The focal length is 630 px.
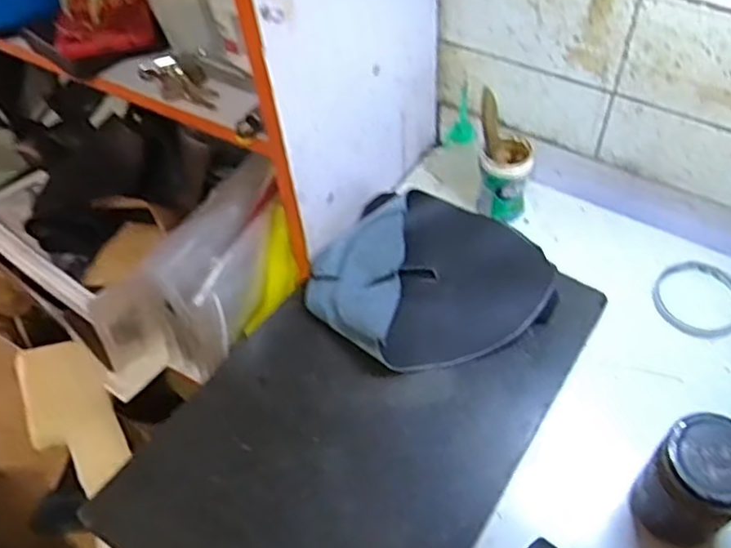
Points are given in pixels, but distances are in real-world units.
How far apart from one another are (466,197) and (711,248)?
0.825 feet

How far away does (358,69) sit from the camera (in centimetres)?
55.4

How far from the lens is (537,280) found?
1.813 feet

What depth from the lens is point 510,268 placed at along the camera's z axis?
568 mm

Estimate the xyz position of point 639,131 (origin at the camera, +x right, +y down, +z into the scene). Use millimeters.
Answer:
(261, -136, 580)

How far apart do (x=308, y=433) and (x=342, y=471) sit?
40mm

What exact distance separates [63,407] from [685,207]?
0.72 meters

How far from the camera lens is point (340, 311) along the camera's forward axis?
1.784ft

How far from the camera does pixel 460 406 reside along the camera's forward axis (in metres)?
0.50

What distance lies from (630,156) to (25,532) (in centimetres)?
75.7

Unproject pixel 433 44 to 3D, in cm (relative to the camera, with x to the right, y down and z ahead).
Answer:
(7.0, -23.4, 64.4)

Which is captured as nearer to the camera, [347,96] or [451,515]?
[451,515]

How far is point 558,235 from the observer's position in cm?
63.5

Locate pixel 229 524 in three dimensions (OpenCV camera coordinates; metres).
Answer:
(-0.098, 0.182, 0.468)

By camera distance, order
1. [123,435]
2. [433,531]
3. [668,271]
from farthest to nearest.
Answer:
[123,435], [668,271], [433,531]

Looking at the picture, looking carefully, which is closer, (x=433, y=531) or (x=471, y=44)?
(x=433, y=531)

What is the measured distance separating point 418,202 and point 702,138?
263mm

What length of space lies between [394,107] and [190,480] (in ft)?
1.26

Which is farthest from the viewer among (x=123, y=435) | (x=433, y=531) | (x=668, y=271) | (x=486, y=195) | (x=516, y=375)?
(x=123, y=435)

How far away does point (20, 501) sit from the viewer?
0.76 meters

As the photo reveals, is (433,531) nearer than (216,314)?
Yes

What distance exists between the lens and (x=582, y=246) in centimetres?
63.1

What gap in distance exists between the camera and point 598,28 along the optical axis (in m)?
0.55
